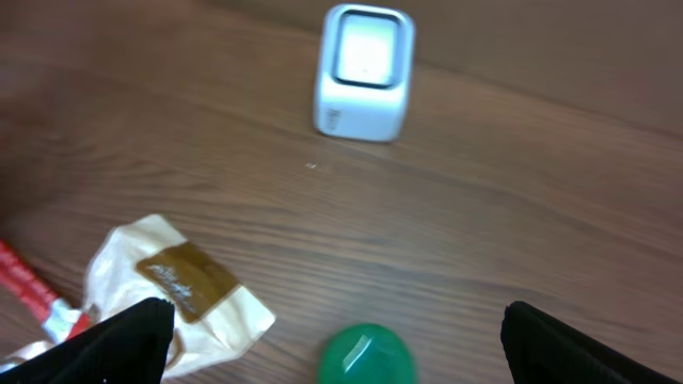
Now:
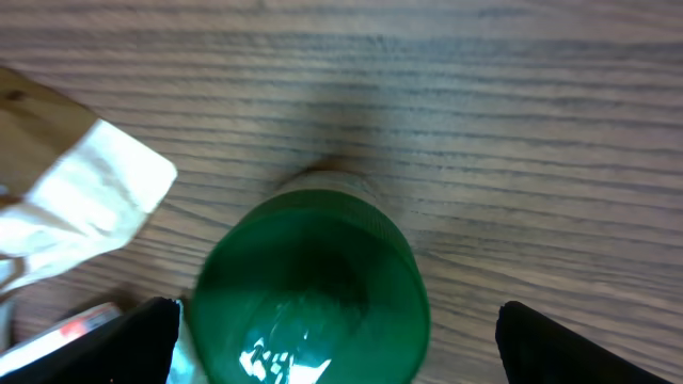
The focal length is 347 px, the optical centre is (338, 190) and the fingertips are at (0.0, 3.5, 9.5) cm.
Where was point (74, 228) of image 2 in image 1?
[219, 340]
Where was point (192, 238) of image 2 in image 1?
[271, 361]
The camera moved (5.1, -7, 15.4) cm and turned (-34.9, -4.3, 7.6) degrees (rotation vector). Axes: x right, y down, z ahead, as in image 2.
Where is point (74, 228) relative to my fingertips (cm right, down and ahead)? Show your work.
In image 1: (219, 340)
Lens distortion: small
Without the rotation = (219, 340) rotated by (34.9, 4.3, -7.6) degrees = (261, 130)
Shift in x = 261 - 74 = 187 px
Pixels from centre = 261 - 338 = -77 px
Depth = (focal length × move right - pixels from centre × move ahead) / shift = (347 × 5.1 - (-77) × 15.4) / 187 = (1769.7 - (-1185.8)) / 187 = 2955.5 / 187 = 15.8 cm
Right of the camera ≈ -12.2 cm
Down from the camera ≈ 1.8 cm
Offset = (right, down, depth) - fingertips = (-12.2, 1.8, 15.8) - (0.0, 3.5, 9.5) = (-12.2, -1.7, 6.3) cm
Between the fingers? no
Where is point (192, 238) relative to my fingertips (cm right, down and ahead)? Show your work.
In image 1: (271, 361)
Lens distortion: small
Without the rotation = (271, 361) rotated by (34.9, 4.3, -7.6) degrees = (311, 142)
Shift in x = 311 - 192 = 119 px
Pixels from centre = 311 - 338 = -27 px
Depth = (focal length × move right - pixels from centre × move ahead) / shift = (347 × 5.1 - (-27) × 15.4) / 119 = (1769.7 - (-415.8)) / 119 = 2185.5 / 119 = 18.4 cm
Right of the camera = (x - centre x) × depth / focal length = (192 - 338) × 18.4 / 347 = -7.7 cm
Down from the camera = (y - centre y) × depth / focal length = (238 - 190) × 18.4 / 347 = 2.5 cm
Offset = (right, down, depth) - fingertips = (-7.7, 2.5, 18.4) - (0.0, 3.5, 9.5) = (-7.7, -1.0, 8.9) cm
Between the fingers? no
